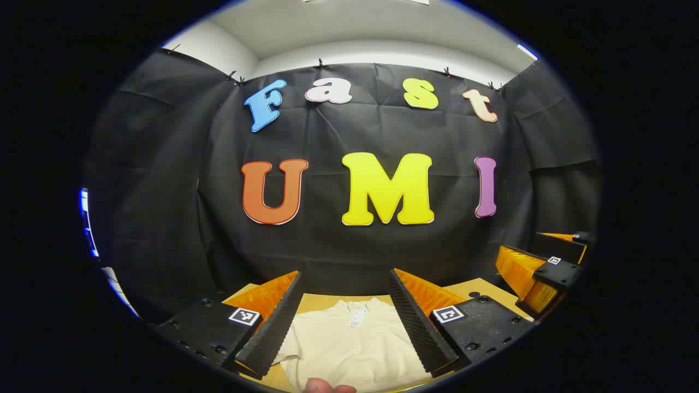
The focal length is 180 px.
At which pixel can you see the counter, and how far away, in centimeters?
(480, 287), 48.6 centimeters

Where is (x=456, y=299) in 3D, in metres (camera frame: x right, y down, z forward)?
(0.069, 0.071, 0.078)

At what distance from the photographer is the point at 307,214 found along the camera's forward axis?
0.626 m

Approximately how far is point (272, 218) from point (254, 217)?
84 mm

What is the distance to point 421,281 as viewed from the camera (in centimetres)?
10.9

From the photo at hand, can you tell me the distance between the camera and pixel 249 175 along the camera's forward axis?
65.2 centimetres

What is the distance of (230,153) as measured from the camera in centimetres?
64.0

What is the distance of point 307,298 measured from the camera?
0.540m

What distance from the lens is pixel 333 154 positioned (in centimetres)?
64.1

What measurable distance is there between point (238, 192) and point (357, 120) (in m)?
0.606

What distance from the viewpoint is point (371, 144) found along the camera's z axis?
628 millimetres

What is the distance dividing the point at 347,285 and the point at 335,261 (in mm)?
124

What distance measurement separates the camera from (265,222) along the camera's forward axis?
0.632 m

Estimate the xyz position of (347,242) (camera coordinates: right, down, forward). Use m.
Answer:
(-0.006, 0.167, 0.604)

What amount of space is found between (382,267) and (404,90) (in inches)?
34.94
